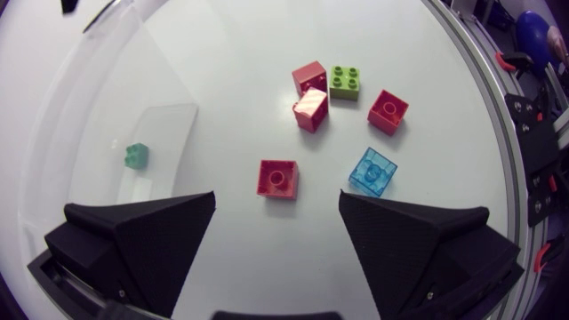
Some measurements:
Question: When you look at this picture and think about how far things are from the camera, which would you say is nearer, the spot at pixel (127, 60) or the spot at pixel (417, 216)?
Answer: the spot at pixel (417, 216)

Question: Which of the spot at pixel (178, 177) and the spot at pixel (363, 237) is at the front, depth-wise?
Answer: the spot at pixel (363, 237)

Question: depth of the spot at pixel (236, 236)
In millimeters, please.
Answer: 182 mm

